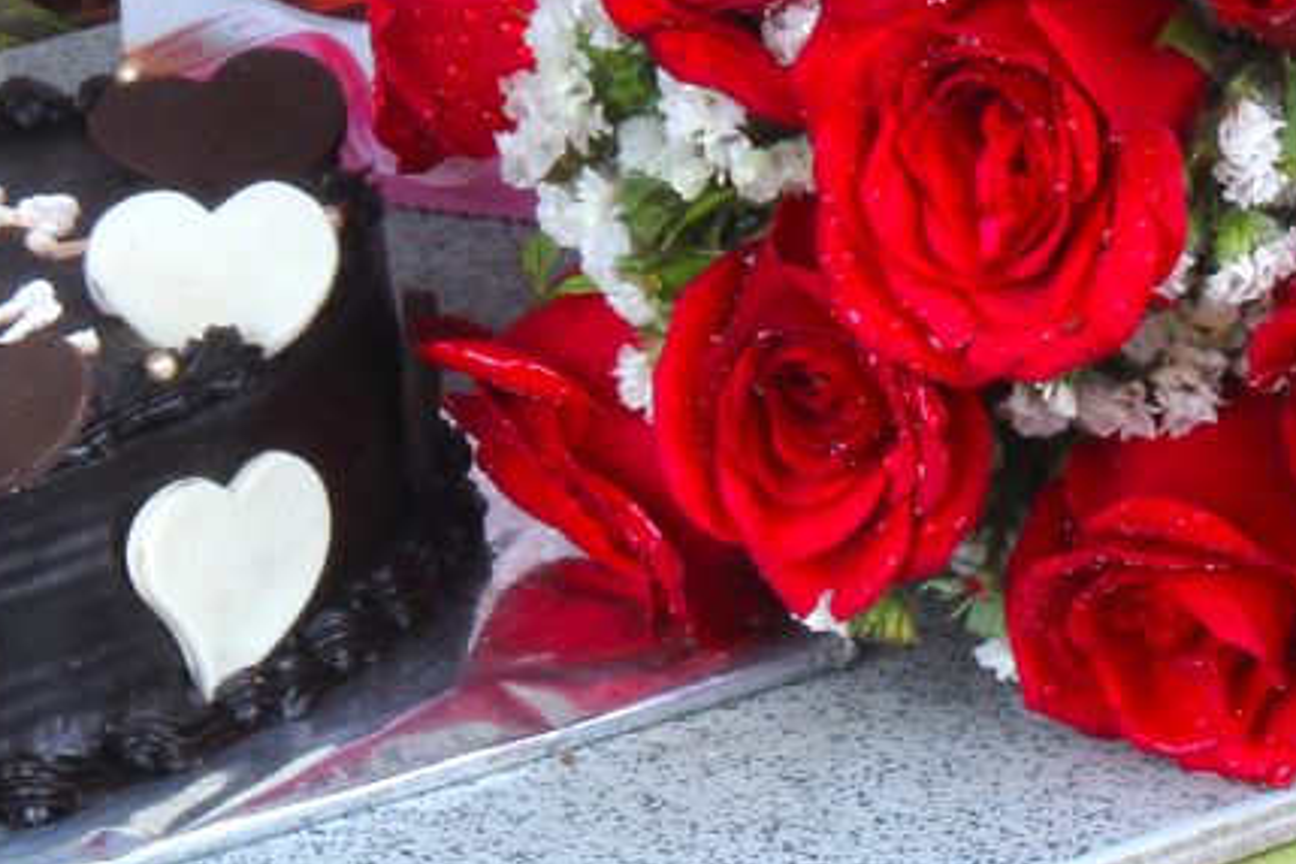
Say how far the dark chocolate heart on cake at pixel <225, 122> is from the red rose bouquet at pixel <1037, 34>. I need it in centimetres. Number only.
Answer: 12.2
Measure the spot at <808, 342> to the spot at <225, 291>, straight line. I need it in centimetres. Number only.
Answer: 7.0
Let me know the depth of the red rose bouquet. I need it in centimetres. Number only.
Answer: 66.7
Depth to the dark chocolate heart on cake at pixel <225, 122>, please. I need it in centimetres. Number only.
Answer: 74.8
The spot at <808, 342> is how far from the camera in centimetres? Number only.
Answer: 69.0
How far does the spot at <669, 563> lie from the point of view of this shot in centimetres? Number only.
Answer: 71.4
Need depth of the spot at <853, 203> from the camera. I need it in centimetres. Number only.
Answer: 66.7
